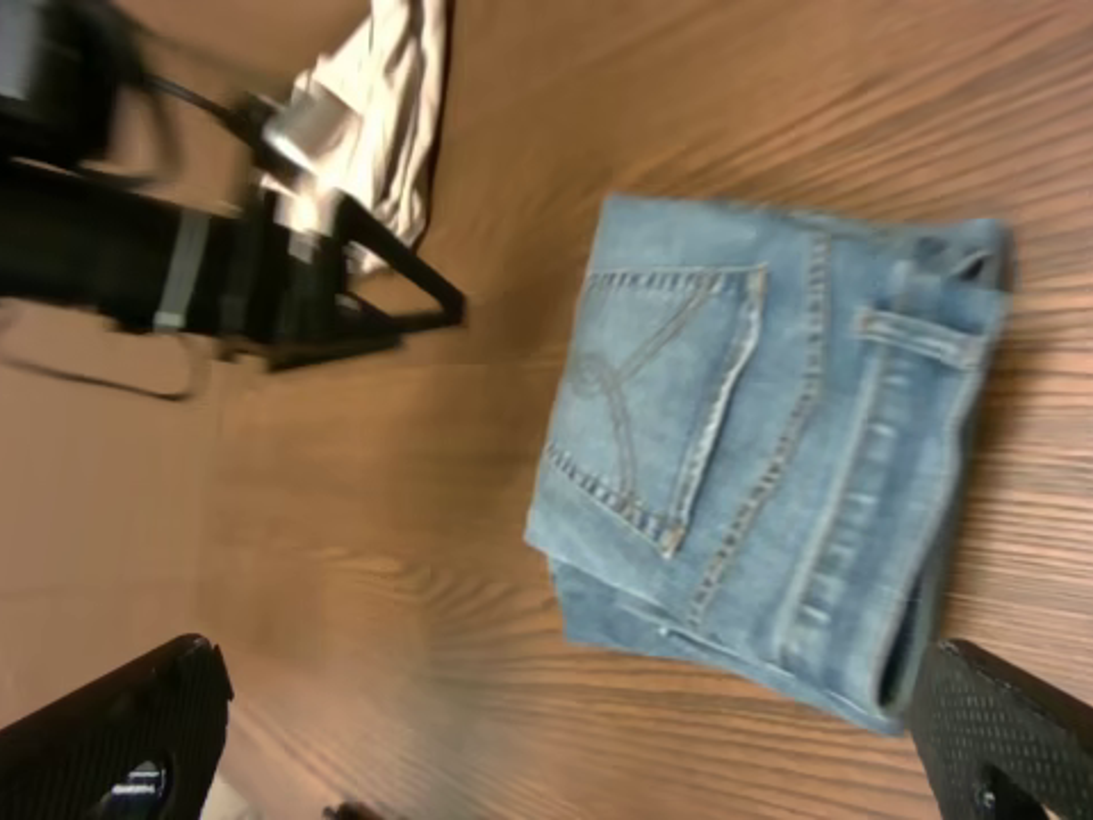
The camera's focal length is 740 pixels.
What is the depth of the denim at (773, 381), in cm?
35.4
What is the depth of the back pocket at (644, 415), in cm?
38.5
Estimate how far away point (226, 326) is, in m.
0.306
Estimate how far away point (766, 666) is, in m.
0.326
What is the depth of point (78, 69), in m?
0.289
